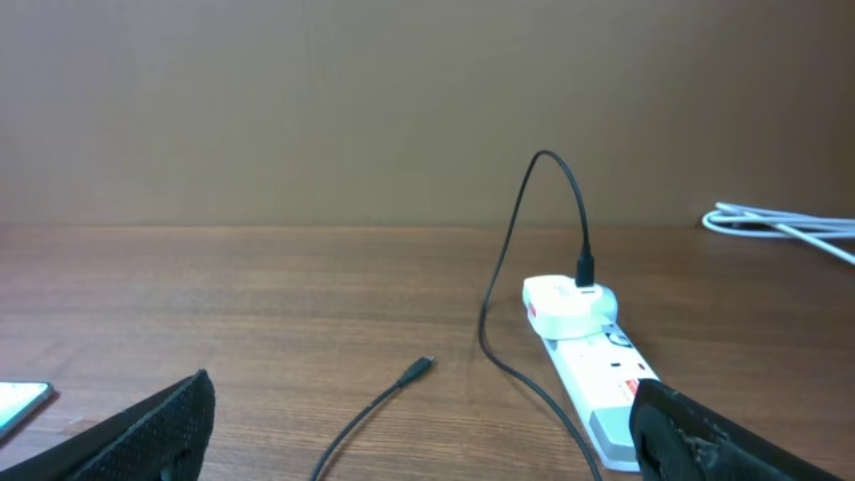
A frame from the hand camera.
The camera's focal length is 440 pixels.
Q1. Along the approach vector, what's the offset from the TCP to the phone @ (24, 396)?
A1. Approx. 18.9 centimetres

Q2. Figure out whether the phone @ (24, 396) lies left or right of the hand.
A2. Left

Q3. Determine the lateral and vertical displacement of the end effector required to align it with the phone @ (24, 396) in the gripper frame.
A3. Left by 32.3 centimetres, down by 18.8 centimetres

